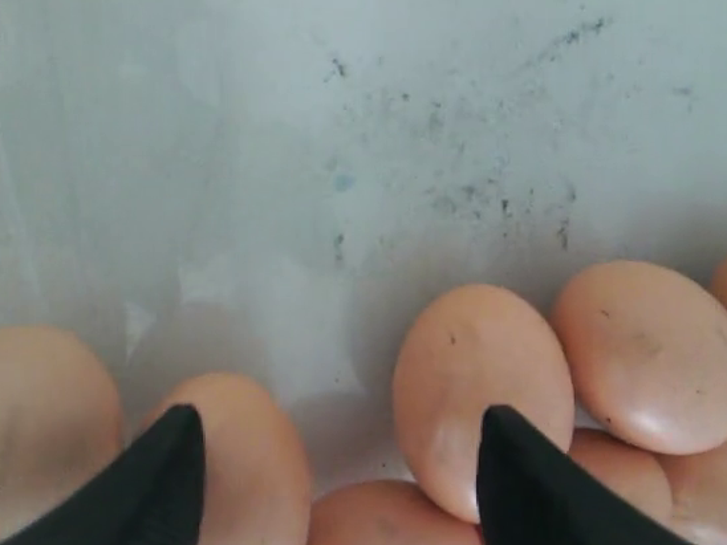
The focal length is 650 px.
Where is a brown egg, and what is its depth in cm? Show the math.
Pixel: (479, 350)
Endpoints: (403, 454), (552, 332)
Apparent size = sqrt((552 - 403)^2 + (454 - 332)^2) = 193 px
Actual size ≈ 4.6 cm
Distance = focal length * actual size / apparent size = 650 * 4.6 / 193 = 15.5 cm
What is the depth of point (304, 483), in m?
0.143
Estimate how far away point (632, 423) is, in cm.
16.0
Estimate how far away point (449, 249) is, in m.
0.174
